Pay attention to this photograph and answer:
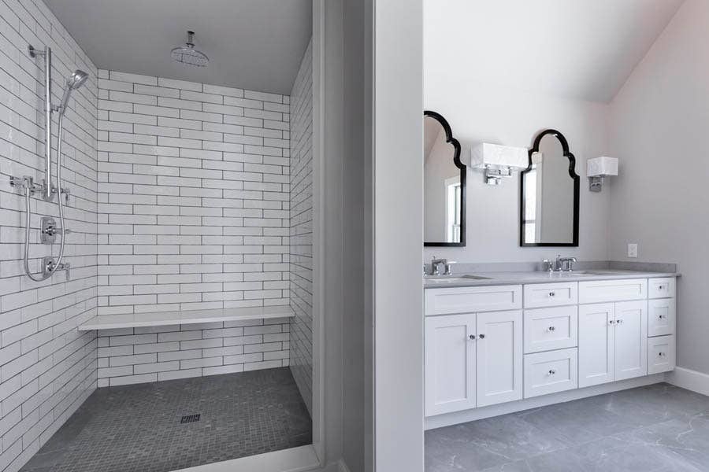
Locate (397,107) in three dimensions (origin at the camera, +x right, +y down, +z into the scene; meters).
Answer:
(0.15, -0.46, 1.31)

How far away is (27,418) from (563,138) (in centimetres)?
427

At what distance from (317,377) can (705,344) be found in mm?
3020

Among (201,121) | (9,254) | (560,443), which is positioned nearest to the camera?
(9,254)

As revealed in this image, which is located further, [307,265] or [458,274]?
[458,274]

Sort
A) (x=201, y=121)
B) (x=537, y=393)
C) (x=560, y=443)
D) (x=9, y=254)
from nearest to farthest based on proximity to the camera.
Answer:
(x=9, y=254), (x=560, y=443), (x=537, y=393), (x=201, y=121)

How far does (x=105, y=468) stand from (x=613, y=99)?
473cm

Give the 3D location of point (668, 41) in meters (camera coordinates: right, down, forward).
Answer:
(2.58, -1.60, 3.02)

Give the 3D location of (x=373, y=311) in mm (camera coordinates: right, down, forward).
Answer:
(68, 267, 1292)

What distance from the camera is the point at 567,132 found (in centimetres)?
340

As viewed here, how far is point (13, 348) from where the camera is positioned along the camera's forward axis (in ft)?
5.82

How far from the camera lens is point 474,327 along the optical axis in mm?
2342

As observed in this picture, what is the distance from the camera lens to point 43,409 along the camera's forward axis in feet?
6.57

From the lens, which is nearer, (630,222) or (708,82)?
(708,82)

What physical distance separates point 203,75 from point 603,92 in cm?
355

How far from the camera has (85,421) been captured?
88.7 inches

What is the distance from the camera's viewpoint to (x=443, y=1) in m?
2.60

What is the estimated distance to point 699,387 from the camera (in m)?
2.80

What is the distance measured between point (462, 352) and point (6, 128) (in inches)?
107

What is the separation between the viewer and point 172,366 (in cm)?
294

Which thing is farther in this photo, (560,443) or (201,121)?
(201,121)

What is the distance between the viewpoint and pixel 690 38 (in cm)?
287

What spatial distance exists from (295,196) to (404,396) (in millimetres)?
1908
